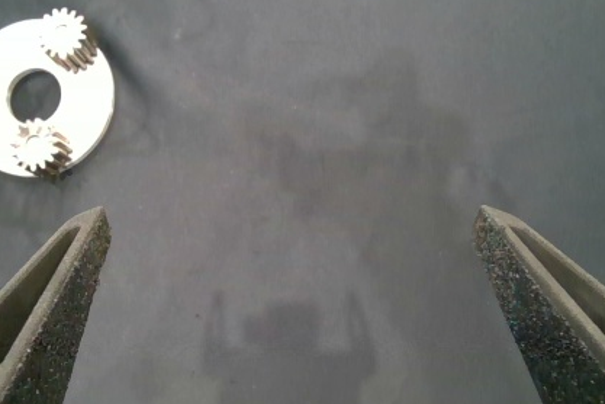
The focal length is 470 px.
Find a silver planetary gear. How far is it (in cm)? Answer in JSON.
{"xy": [42, 146], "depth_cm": 38.2}
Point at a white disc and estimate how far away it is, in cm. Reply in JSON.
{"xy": [10, 54], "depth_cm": 40.1}
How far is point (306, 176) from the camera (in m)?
0.382
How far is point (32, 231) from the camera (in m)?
0.397
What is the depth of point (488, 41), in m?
0.380
